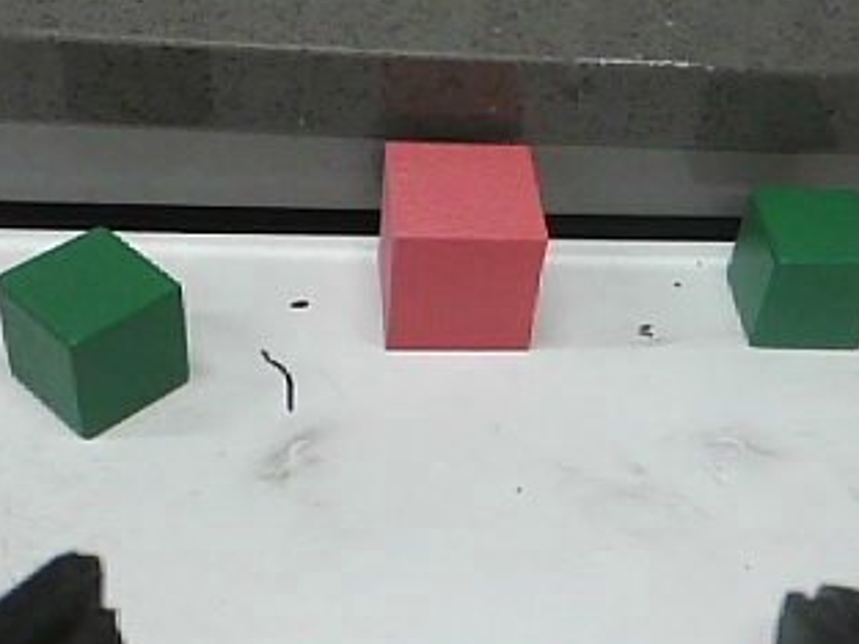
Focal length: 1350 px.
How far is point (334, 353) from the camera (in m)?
0.54
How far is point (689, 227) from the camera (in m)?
0.61
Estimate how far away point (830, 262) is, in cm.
53.8
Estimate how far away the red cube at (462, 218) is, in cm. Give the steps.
Actual span ≈ 8.2 cm
Edges: (462, 144), (462, 348)
Apparent span = 348 - 144 = 204 px
Distance = focal length × actual span / apparent span = 1350 × 8.2 / 204 = 54.3 cm
